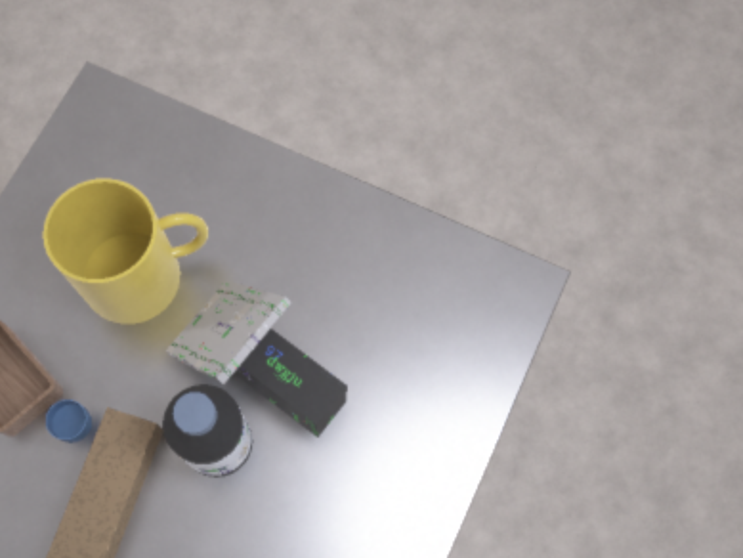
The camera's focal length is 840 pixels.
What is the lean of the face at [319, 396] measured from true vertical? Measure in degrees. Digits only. 89
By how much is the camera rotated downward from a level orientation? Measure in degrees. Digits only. 69
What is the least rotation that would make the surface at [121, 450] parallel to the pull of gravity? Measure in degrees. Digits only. 90
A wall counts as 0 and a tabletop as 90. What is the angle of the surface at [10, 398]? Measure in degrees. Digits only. 90
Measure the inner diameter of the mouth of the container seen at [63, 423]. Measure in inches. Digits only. 1.3
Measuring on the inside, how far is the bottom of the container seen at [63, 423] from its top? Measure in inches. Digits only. 0.5
